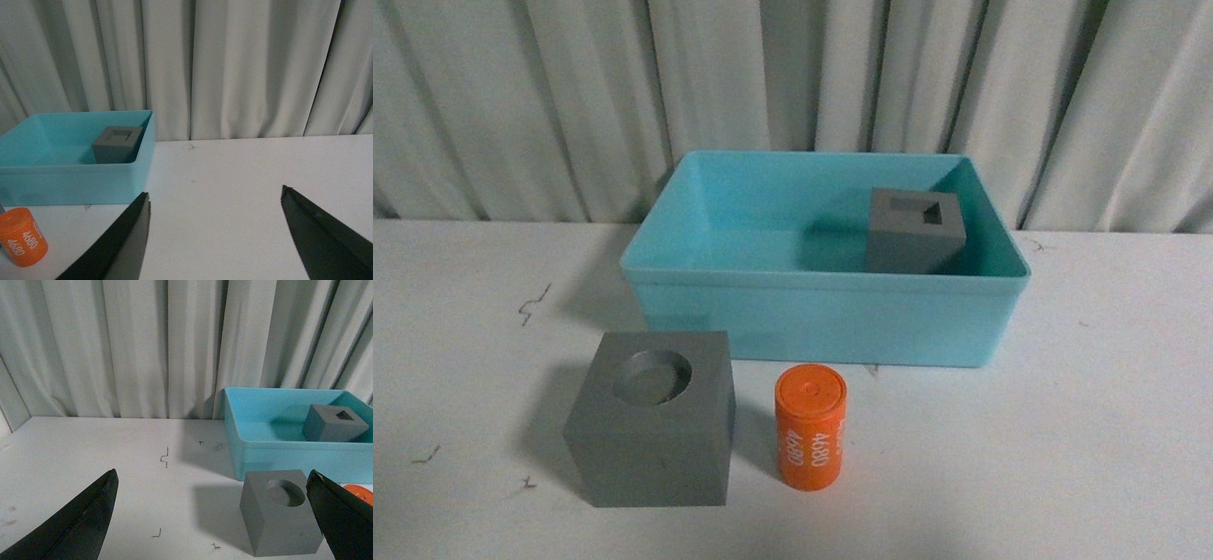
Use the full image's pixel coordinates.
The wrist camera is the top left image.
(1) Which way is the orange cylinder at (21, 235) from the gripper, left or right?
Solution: left
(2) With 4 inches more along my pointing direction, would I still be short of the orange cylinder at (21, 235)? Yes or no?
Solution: yes
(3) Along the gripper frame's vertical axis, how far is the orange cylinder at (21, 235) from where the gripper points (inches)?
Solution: 8.0 inches down
